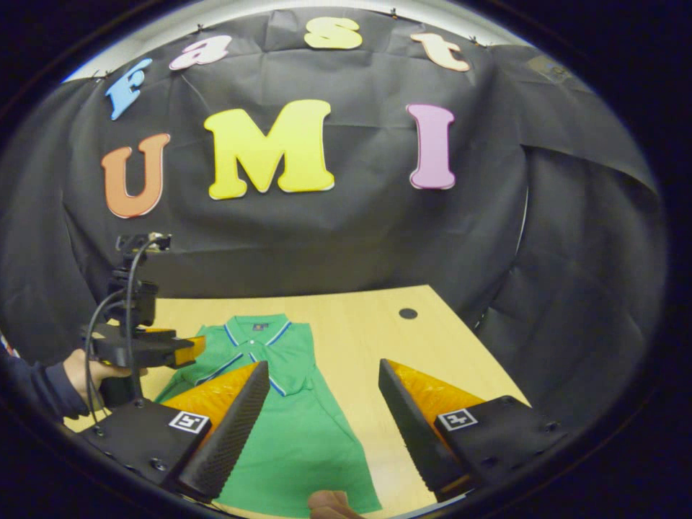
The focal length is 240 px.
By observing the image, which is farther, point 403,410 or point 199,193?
point 199,193

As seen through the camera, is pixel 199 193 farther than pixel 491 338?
No

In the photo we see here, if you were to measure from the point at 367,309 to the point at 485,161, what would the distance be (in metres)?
0.679

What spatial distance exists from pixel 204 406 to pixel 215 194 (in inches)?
24.99

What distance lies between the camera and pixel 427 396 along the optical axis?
0.092 m

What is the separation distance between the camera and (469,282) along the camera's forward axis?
31.36 inches

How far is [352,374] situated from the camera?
0.419 m

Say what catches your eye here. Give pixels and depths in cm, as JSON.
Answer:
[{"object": "shirt", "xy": [298, 425], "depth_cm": 28.9}, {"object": "table", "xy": [362, 339], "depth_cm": 53.0}]

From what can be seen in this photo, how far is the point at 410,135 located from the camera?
0.562m

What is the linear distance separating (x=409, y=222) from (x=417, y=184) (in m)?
0.129

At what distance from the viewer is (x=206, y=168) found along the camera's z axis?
0.521 metres

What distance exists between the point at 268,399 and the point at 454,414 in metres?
0.395

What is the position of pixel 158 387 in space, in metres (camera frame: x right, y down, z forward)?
(-0.382, 0.307, 0.292)

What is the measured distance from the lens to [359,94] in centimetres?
51.1

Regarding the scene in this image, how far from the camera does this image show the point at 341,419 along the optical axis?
30.8 centimetres

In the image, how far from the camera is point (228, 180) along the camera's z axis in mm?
546

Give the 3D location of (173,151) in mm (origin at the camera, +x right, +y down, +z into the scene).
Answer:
(-499, -376, 477)

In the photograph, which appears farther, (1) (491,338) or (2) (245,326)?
(1) (491,338)
